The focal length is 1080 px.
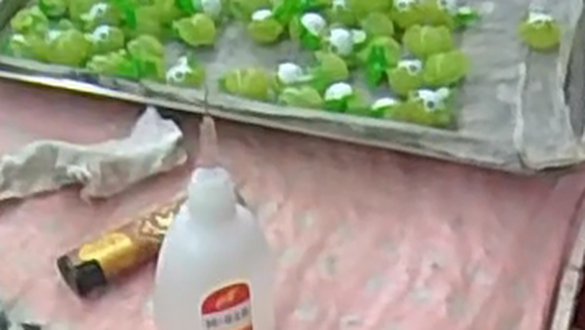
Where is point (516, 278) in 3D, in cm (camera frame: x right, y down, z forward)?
(9.0, 4.5, 45.0)

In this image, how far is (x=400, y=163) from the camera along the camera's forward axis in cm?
49.3

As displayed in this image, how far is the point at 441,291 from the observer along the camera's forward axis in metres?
0.436

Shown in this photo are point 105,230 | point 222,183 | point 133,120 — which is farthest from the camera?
point 133,120

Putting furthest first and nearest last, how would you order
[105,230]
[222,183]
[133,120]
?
[133,120]
[105,230]
[222,183]

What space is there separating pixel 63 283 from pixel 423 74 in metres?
0.198

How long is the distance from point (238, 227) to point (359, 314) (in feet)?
0.258

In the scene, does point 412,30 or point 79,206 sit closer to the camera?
point 79,206

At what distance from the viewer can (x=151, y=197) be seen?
465 mm

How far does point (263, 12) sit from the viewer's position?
0.535 metres

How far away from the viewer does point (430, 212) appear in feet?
1.544

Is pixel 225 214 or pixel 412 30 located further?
pixel 412 30

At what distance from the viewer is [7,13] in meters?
0.549

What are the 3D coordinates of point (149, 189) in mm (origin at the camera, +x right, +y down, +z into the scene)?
(-62, 11, 467)

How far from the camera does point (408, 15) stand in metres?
0.547

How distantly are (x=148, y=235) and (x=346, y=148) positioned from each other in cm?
10.5

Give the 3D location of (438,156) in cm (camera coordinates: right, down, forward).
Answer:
(6.3, -0.4, 47.5)

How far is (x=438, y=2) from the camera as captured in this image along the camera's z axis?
1.795 feet

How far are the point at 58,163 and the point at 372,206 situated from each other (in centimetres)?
13.7

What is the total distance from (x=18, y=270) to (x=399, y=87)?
196 mm

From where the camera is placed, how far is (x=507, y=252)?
45.6cm

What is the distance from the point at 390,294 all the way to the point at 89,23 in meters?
0.215
